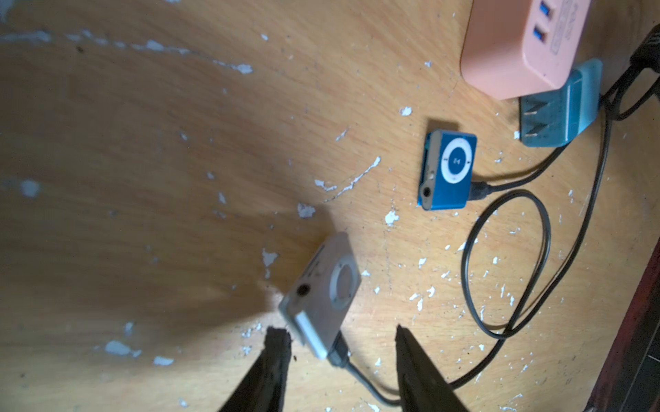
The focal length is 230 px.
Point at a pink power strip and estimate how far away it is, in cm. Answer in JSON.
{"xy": [523, 35], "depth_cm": 10.3}
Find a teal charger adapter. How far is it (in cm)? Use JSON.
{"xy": [558, 113], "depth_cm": 14.4}
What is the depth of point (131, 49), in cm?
7.0
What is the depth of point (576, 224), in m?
0.243
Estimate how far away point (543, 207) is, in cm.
19.8
